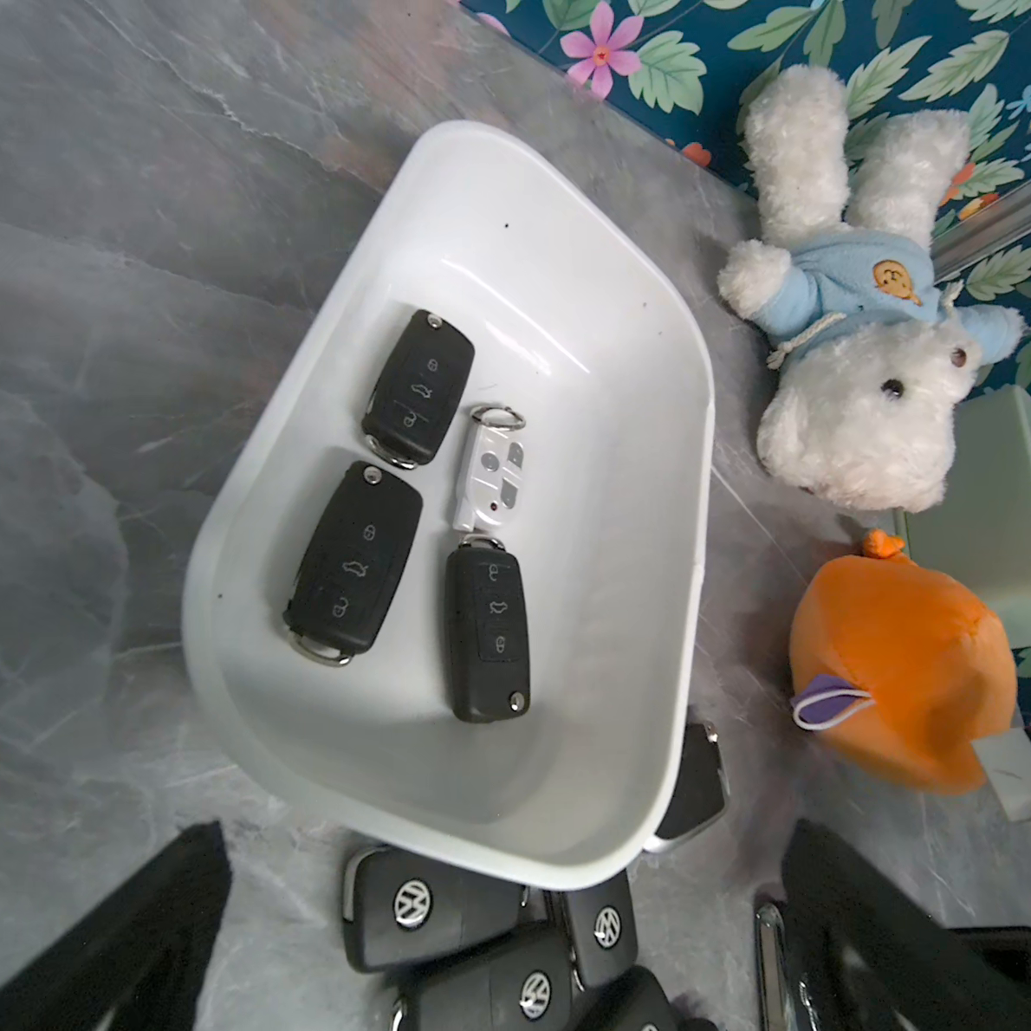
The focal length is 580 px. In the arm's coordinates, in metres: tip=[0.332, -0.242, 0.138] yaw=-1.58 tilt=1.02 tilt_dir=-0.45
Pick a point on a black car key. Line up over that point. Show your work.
Black car key: pixel (415, 395)
Spot straight below the gripper: (380, 833)
Offset right in the picture ≈ 0.017 m
Offset up in the picture ≈ 0.147 m
Picture right, in the arm's axes = (cos(yaw), sin(yaw)) = (cos(-1.58), sin(-1.58)) = (-0.009, -1.000)
Picture up, in the arm's axes = (-sin(yaw), cos(yaw)) = (1.000, -0.009)
Move = offset right × picture right + offset up × picture up = 0.017 × (-0.009, -1.000) + 0.147 × (1.000, -0.009) = (0.147, -0.018) m
Goal = tip + move = (0.332, -0.242) + (0.147, -0.018) = (0.479, -0.260) m
Length of the move = √(0.147² + (-0.018)²) = 0.148 m
Lined up to begin with (within 0.02 m)? 0.148 ≥ 0.02, so no
